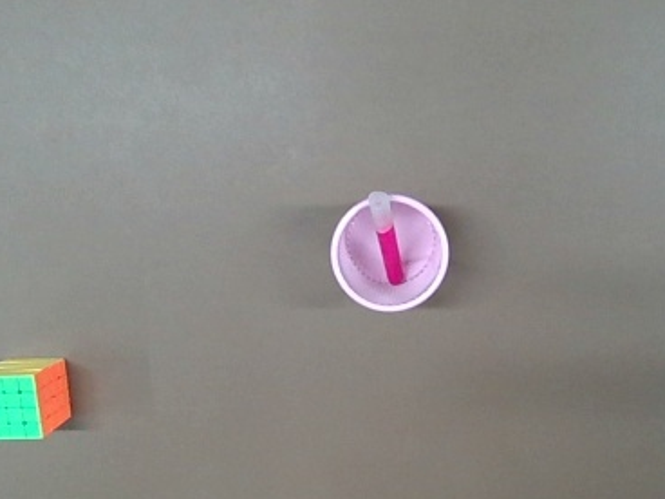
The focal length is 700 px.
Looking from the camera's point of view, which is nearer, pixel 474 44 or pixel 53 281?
pixel 474 44

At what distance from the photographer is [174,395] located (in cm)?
66.6

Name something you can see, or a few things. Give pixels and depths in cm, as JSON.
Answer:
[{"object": "pink cup", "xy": [423, 272], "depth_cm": 59.8}]

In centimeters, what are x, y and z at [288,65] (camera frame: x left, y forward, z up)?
(3.7, 62.3, 15.7)

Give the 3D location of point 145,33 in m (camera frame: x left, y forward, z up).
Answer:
(0.161, 0.631, 0.186)

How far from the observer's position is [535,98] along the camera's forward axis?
0.61 m

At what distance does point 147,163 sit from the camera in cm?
64.4

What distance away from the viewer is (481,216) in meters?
0.62

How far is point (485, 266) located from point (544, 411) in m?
0.15

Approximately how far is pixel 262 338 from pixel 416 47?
29.2 centimetres

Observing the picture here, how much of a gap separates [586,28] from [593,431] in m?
0.36

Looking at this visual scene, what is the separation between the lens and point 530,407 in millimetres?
635

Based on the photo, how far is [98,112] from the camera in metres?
0.64

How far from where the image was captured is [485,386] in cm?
63.7

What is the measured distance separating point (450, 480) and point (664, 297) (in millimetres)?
258

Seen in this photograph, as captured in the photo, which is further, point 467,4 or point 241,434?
point 241,434

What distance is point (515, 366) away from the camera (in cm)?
63.2
